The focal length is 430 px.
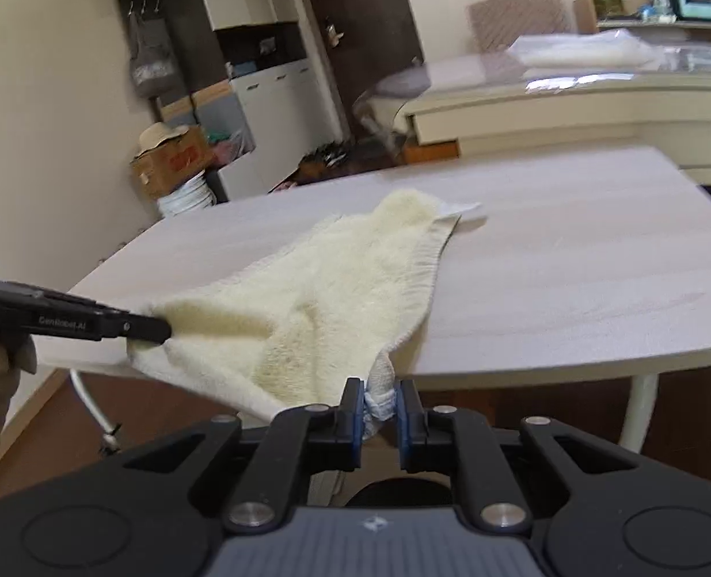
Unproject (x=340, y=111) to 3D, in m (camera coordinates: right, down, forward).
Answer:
(-0.139, -1.515, 3.446)

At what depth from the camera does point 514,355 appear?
197mm

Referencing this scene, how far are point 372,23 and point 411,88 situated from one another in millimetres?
3091

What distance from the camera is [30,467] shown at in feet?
3.918

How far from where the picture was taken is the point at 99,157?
185.9 centimetres

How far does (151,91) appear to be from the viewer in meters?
2.098

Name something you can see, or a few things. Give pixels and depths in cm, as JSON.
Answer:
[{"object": "towel", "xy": [330, 293], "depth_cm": 27.9}]

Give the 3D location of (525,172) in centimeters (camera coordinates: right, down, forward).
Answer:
(17.5, -12.1, 40.8)

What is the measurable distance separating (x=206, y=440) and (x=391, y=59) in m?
3.593

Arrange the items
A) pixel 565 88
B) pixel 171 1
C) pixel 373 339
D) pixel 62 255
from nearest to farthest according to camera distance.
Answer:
pixel 373 339, pixel 565 88, pixel 62 255, pixel 171 1

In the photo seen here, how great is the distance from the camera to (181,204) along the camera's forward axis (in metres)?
2.099

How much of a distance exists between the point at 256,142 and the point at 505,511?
2.774 meters

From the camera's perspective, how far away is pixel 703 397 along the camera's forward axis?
70.9 cm

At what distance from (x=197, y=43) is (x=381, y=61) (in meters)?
1.558

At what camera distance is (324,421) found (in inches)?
3.85

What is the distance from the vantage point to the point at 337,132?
11.433 feet

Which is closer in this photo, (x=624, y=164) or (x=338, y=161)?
(x=624, y=164)

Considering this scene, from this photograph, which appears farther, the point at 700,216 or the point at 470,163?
the point at 470,163
